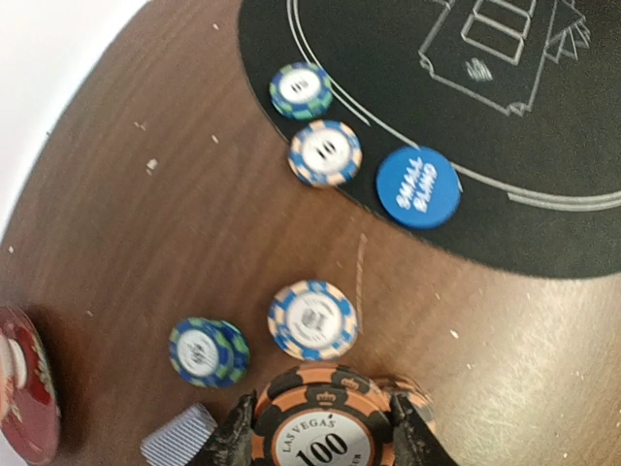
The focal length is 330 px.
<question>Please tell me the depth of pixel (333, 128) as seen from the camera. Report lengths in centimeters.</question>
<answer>18.8</answer>
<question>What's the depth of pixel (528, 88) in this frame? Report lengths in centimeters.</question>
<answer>18.4</answer>
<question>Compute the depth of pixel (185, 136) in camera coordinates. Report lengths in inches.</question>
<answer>8.6</answer>
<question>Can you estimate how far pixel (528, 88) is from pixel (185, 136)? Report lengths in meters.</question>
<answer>0.253</answer>
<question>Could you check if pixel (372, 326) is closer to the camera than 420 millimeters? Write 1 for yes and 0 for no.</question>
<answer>1</answer>
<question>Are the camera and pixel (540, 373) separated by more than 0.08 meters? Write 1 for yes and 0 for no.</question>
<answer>1</answer>
